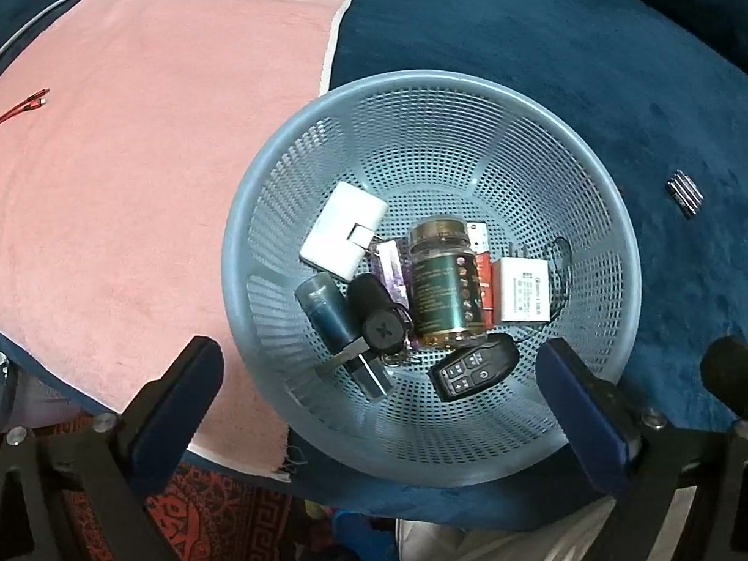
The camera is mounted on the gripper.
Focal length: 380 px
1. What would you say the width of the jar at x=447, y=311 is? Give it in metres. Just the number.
0.042
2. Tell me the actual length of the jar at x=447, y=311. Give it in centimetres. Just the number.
8.4
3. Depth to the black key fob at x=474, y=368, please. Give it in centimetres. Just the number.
24.0
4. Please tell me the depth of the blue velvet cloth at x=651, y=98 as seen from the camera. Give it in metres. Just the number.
0.388
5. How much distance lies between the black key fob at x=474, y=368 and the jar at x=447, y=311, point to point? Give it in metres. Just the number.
0.055
